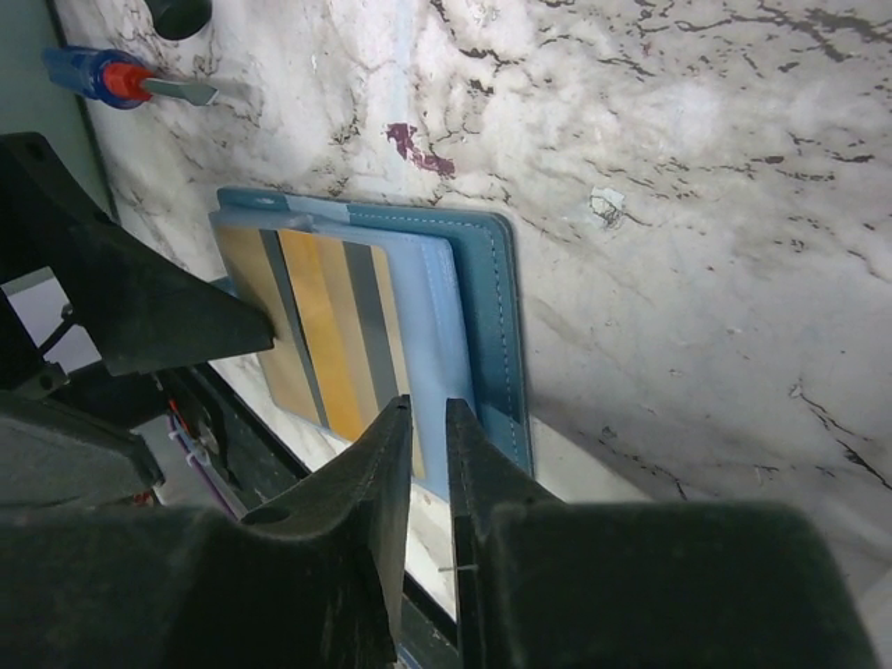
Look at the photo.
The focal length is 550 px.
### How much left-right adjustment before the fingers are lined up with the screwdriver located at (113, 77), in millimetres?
left 132 mm

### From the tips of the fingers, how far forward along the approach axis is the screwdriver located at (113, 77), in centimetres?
14.4 cm

